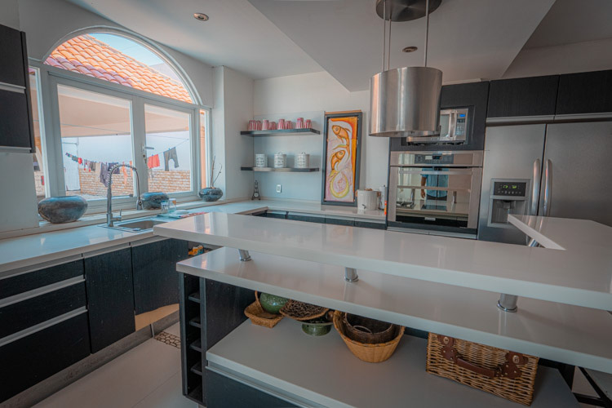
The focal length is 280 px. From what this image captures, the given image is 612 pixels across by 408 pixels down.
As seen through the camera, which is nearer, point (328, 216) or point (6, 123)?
point (6, 123)

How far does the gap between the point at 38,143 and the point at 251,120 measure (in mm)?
2348

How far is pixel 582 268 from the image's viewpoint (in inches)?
29.7

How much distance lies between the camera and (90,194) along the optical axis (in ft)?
8.27

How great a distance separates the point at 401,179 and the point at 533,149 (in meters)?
1.08

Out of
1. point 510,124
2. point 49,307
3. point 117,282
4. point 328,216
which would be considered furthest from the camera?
point 328,216

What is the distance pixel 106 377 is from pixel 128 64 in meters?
2.72

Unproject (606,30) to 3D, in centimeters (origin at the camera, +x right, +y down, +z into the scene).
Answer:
(254, -147, 239)

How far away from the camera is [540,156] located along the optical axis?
2332 mm

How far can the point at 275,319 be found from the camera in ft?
4.50

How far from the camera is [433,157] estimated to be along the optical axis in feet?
8.89

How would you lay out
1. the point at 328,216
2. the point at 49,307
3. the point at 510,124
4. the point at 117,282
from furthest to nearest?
the point at 328,216 > the point at 510,124 > the point at 117,282 > the point at 49,307

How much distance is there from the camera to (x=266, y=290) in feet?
3.71

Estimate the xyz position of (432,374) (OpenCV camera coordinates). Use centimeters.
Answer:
(47, 62, 104)

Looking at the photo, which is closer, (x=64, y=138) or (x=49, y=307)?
(x=49, y=307)

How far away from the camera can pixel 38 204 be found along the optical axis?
208 centimetres

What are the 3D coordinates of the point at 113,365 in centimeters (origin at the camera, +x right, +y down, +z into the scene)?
(-139, 117, 204)

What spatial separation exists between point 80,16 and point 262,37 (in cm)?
147

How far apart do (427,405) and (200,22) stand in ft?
9.81

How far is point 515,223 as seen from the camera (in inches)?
61.6

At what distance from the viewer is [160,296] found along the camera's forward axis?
7.45 feet

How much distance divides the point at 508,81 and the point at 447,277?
8.15 feet
